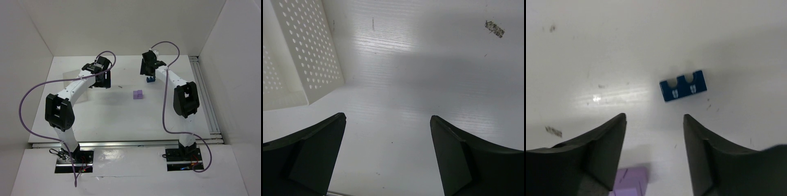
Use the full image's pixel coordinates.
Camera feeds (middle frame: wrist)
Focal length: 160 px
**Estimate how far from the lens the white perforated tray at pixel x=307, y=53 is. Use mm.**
200 mm

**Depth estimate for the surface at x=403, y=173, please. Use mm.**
336 mm

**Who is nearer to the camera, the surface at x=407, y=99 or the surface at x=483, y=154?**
The surface at x=483, y=154

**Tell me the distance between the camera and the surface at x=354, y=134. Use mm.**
320 mm

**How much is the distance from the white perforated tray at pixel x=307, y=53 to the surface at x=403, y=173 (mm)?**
285 mm

